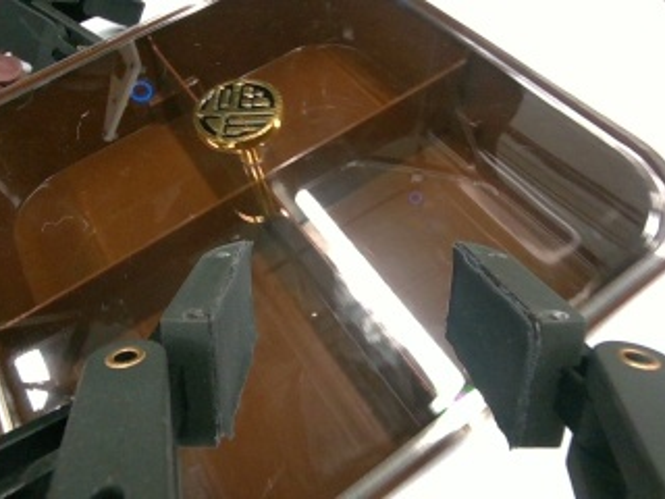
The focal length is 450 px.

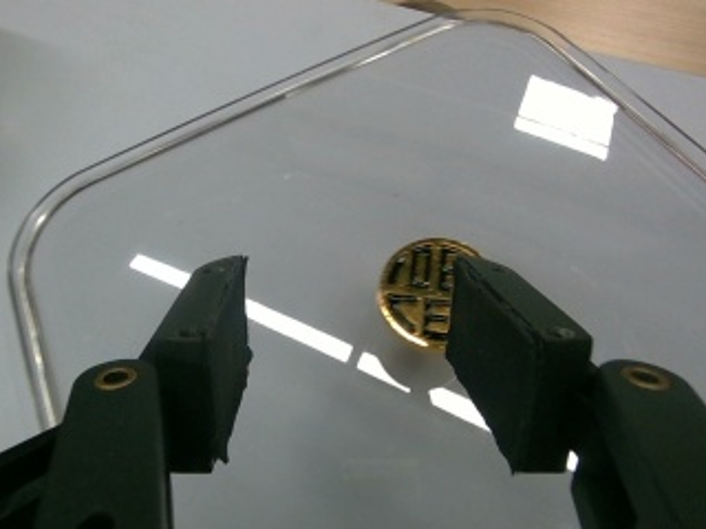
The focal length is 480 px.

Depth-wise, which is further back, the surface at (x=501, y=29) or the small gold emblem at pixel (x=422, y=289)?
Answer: surface at (x=501, y=29)
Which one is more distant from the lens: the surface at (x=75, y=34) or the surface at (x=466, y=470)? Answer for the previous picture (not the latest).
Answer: surface at (x=75, y=34)
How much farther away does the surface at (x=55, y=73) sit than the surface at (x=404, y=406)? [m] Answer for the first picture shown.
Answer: 0.036
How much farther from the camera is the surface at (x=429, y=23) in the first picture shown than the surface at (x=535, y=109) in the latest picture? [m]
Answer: 0.034
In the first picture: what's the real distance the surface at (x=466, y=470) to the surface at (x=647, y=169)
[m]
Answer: 0.138
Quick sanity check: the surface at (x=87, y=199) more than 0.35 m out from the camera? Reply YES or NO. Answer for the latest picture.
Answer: NO
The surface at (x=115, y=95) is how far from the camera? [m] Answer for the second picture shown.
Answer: 0.217
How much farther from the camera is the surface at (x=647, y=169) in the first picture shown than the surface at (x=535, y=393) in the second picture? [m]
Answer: 0.107
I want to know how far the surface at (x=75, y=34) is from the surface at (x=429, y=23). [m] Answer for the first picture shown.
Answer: 0.201
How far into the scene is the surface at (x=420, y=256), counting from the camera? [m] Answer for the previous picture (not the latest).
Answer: 0.230
